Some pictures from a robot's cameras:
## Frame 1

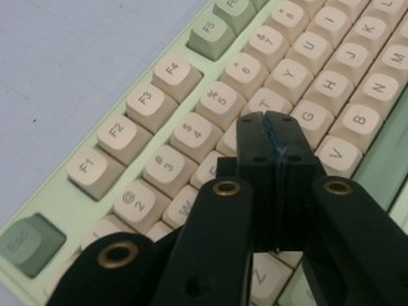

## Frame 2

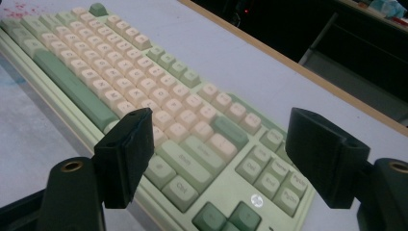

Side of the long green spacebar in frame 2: left.
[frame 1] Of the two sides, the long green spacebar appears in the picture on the right.
